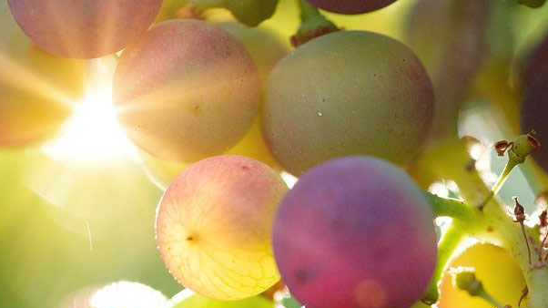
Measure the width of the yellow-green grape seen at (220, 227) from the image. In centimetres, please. Maybe 1.3 centimetres.
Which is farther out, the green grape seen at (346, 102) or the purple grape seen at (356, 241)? I think the green grape.
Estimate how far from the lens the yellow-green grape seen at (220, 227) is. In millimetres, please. 114 millimetres.
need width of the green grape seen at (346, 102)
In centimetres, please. Roughly 1.7 centimetres.
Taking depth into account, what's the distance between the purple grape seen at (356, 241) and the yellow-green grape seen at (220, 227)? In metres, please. ~0.020 metres
